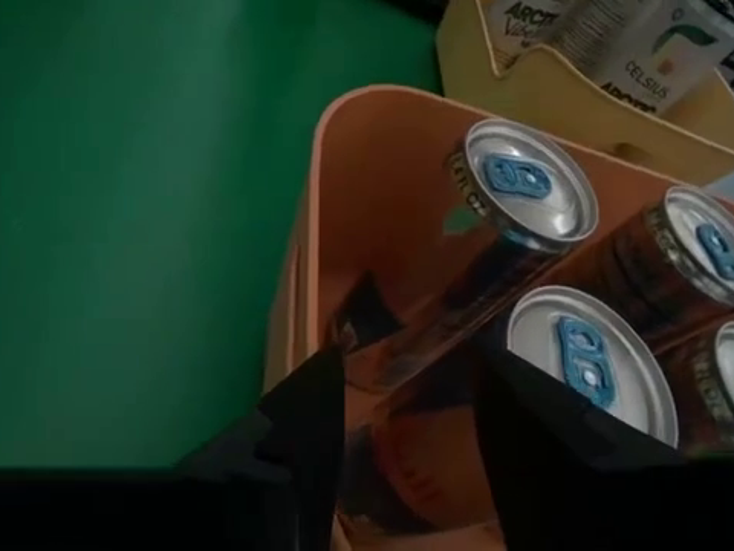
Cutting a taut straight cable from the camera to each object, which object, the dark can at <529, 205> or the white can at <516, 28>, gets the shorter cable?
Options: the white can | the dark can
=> the dark can
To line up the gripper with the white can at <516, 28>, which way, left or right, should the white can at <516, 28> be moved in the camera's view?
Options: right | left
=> left
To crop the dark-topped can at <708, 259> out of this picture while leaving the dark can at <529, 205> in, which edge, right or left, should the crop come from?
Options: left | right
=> right
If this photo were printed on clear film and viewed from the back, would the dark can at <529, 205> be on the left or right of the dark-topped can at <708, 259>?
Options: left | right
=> right
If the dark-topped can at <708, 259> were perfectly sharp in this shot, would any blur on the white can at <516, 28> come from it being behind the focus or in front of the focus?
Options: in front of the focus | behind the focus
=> behind the focus
